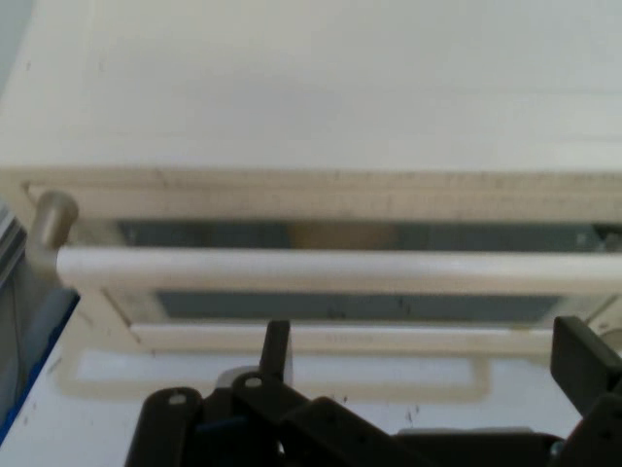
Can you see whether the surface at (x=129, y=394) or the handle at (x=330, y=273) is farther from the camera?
The surface at (x=129, y=394).
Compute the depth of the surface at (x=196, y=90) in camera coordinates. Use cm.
33.9 cm.
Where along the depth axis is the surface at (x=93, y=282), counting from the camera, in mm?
312 mm.
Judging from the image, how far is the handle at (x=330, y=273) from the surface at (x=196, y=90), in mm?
132 mm.
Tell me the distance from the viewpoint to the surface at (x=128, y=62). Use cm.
35.0 cm.
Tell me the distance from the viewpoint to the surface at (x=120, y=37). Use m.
0.359 m.
